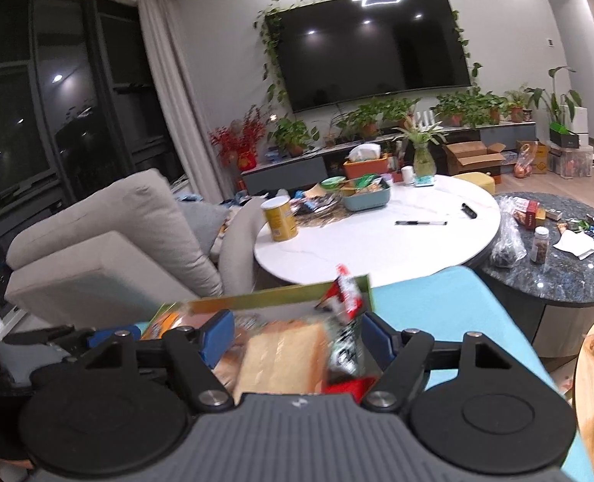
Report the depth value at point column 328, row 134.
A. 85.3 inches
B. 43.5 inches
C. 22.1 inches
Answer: A. 85.3 inches
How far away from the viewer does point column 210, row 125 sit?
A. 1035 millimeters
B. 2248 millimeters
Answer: B. 2248 millimeters
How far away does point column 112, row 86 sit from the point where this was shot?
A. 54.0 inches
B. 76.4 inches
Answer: A. 54.0 inches
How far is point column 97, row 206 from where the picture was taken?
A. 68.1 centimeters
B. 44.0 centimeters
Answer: B. 44.0 centimeters
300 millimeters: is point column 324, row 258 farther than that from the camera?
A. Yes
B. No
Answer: A. Yes
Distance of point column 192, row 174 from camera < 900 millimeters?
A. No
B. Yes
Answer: A. No
